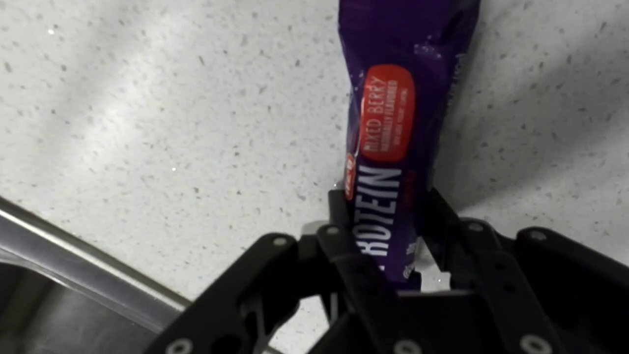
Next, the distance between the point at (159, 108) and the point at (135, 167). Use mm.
36 millimeters
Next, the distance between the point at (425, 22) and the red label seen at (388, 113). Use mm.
31 millimeters
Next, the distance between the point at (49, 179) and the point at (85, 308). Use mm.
334 millimeters
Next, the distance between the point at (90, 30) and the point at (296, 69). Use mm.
83 millimeters
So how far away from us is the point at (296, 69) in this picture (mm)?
145 millimeters
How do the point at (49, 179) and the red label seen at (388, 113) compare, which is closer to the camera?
The red label seen at (388, 113)
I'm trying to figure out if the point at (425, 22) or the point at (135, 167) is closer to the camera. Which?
The point at (425, 22)
